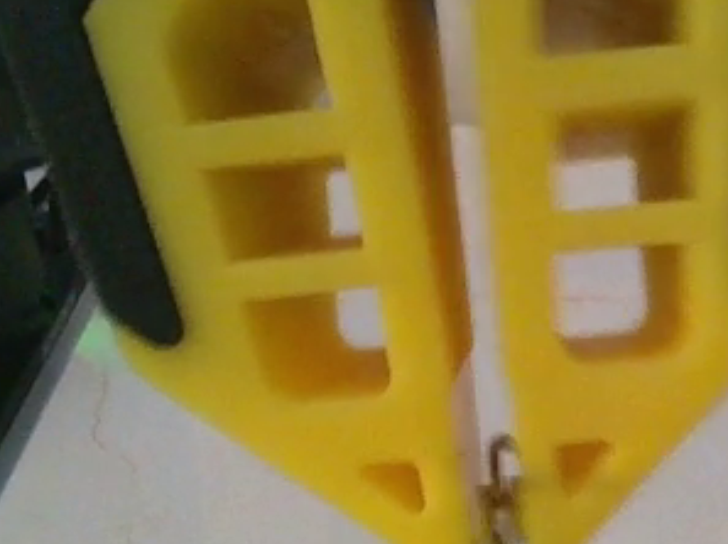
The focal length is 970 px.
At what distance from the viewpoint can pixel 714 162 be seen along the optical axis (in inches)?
2.59

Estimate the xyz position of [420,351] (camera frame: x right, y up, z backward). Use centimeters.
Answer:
(0.4, -0.6, -7.4)

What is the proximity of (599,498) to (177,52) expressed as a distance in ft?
0.157

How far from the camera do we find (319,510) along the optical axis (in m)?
0.338

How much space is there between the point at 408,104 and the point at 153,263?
22 mm

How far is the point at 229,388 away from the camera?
0.078m

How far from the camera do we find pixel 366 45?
0.065 meters

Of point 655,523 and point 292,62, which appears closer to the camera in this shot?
point 292,62

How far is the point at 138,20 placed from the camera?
0.067 metres

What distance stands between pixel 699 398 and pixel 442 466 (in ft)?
0.071

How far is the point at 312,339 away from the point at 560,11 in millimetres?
33

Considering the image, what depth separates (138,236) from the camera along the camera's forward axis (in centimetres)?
7.4

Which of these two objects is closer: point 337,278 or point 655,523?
point 337,278

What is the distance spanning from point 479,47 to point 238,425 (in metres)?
0.036

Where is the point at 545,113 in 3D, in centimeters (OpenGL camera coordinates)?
(1.2, 1.1, -6.6)

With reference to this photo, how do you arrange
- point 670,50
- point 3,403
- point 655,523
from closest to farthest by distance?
point 670,50 < point 655,523 < point 3,403

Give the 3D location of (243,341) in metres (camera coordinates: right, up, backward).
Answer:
(-0.009, -0.005, -0.076)

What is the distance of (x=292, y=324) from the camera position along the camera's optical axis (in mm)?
80

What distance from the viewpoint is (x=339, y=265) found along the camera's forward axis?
0.073 metres

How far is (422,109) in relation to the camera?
0.077 meters

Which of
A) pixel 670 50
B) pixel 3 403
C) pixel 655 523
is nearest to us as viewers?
pixel 670 50

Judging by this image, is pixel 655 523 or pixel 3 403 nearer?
pixel 655 523
